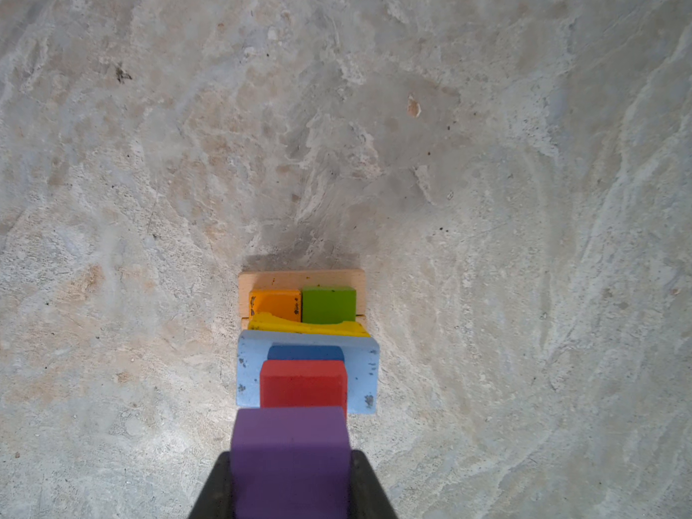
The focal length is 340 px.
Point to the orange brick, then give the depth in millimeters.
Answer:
[275,302], 180 millimeters

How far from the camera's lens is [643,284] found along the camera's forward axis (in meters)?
0.248

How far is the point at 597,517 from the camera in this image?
25.2cm

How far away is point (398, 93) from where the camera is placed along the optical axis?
217 mm

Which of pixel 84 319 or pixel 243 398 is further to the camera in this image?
pixel 84 319

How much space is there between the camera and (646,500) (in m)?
0.257

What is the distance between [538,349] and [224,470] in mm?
222

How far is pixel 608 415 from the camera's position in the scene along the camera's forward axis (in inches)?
9.82

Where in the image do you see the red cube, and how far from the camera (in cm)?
(302,381), 11.0 cm

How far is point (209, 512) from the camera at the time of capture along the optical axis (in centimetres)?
6.4

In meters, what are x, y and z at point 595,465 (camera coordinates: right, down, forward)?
(0.166, 0.131, 0.250)

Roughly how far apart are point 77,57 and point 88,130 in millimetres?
39

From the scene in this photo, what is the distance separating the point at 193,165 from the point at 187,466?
7.18 inches

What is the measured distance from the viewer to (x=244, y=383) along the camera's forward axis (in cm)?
13.6

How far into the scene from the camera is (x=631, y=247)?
24.6cm

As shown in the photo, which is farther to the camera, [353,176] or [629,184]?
[629,184]

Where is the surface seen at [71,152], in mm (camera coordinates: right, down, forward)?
(-167, -61, 184)

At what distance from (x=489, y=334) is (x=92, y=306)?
25.6cm

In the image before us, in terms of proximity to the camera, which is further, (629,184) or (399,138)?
(629,184)

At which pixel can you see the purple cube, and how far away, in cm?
[291,475], 7.9 cm

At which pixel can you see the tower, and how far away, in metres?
(306, 351), 0.134 metres
